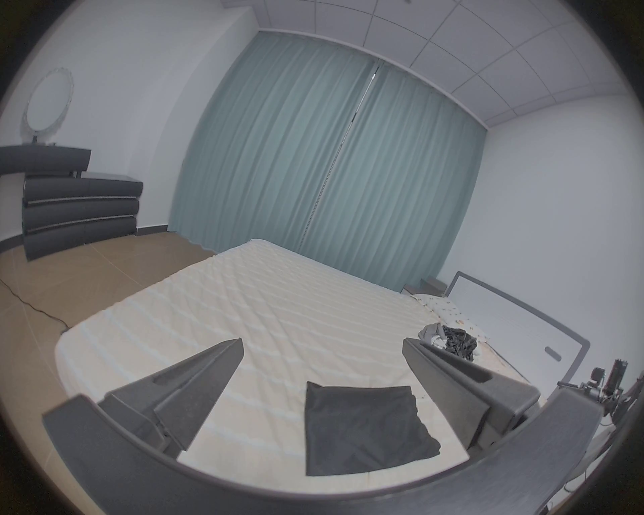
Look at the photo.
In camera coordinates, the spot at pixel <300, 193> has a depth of 1683 millimeters.
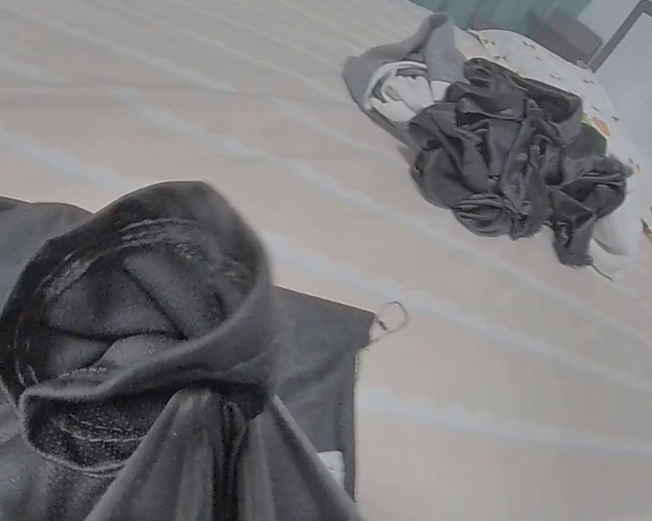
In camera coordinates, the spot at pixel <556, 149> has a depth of 395 millimeters.
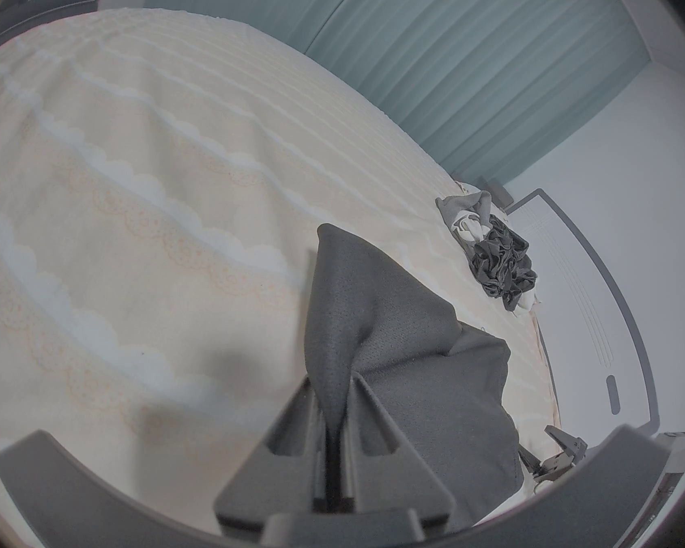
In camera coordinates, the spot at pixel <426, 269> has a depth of 255 millimeters.
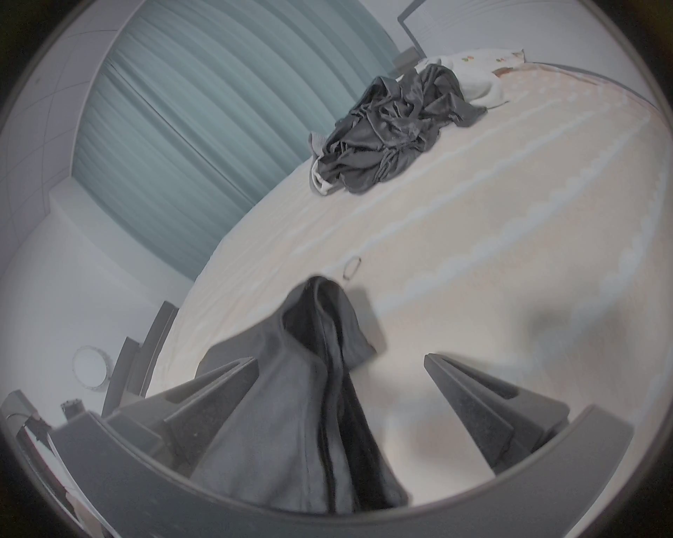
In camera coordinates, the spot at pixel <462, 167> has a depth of 167 millimeters.
